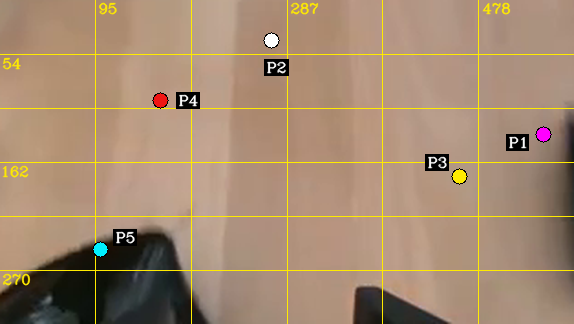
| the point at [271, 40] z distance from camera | 259 mm |
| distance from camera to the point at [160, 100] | 244 mm |
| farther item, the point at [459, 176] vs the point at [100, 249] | The point at [459, 176] |
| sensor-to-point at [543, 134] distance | 239 mm |
